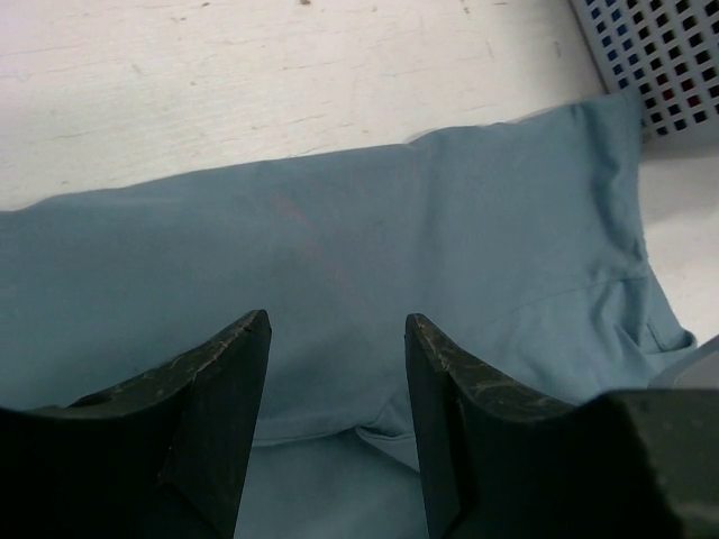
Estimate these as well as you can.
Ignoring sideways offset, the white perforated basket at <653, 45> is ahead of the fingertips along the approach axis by 8.0 inches.
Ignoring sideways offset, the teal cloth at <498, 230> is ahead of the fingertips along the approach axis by 4.4 inches.
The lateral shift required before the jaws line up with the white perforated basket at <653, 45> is 7.6 inches to the right.
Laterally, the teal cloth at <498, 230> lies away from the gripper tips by 3.7 inches to the right.
